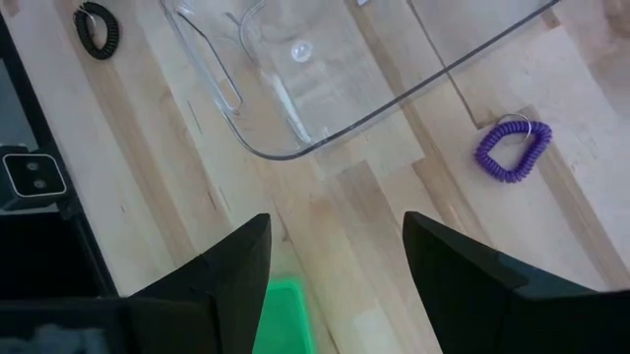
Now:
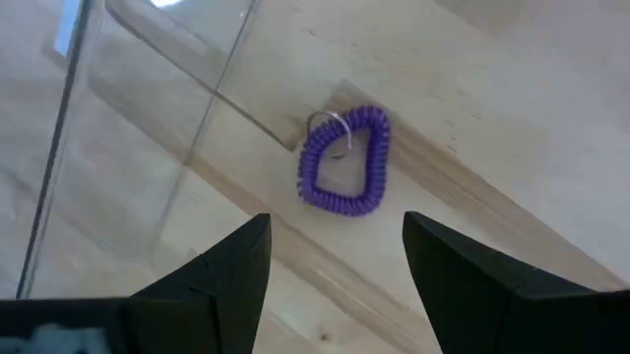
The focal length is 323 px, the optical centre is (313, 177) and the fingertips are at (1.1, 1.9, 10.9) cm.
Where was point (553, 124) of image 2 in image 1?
out of view
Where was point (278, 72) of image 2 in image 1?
[495, 81]
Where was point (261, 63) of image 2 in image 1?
[487, 71]
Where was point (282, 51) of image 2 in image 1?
[504, 72]
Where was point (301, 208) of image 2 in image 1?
[465, 165]
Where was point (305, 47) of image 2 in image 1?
[519, 79]
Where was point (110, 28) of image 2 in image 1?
out of view
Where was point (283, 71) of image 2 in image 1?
[499, 82]
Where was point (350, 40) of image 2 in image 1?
[547, 87]
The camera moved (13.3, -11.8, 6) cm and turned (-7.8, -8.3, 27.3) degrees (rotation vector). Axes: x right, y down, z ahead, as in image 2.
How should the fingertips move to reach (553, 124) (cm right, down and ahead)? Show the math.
Match in image 1: out of view, so can't triangulate
Depth: about 12.4 cm
Right of the camera: about 9.4 cm
Down from the camera: about -2.1 cm
Offset = (right, down, depth) - fingertips = (9.4, -2.1, 12.4) - (1.1, 1.9, 10.9) = (8.3, -4.0, 1.5) cm
Between the fingers? no
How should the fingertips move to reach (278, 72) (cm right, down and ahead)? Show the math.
Match in image 1: (495, 81)
Lens distortion: small
With the camera's turn undone = (495, 81) rotated by (7.8, 8.3, -27.3) degrees = (488, -78)
Shift in x = 488 - 278 = 210 px
Pixels from centre = 488 - 313 = 175 px
Depth = (focal length * move right - pixels from centre * move ahead) / shift = (323 * 13.3 - 175 * 6) / 210 = (4295.9 - 1050) / 210 = 3245.9 / 210 = 15.5 cm
Right of the camera = (x - centre x) * depth / focal length = (278 - 313) * 15.5 / 323 = -1.7 cm
Down from the camera = (y - centre y) * depth / focal length = (72 - 177) * 15.5 / 323 = -5.0 cm
Offset = (right, down, depth) - fingertips = (-1.7, -5.0, 15.5) - (1.1, 1.9, 10.9) = (-2.8, -6.9, 4.6) cm
Between the fingers? no
